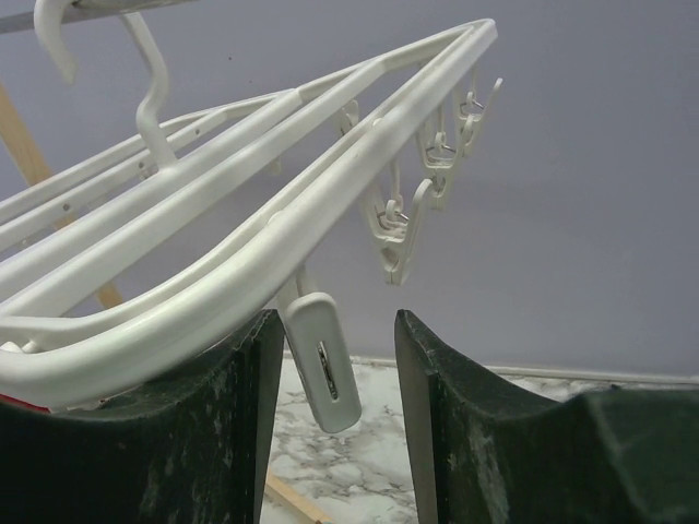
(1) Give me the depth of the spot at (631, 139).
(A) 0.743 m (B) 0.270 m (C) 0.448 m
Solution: (C) 0.448 m
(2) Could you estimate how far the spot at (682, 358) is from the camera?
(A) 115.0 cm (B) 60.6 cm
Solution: (B) 60.6 cm
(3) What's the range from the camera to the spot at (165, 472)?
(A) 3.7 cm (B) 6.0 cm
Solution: (B) 6.0 cm
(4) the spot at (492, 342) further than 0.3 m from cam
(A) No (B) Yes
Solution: (B) Yes
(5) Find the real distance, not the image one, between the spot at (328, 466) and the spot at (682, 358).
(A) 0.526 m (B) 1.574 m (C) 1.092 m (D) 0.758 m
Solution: (A) 0.526 m
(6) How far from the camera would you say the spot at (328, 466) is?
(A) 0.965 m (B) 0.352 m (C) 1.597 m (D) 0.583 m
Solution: (D) 0.583 m
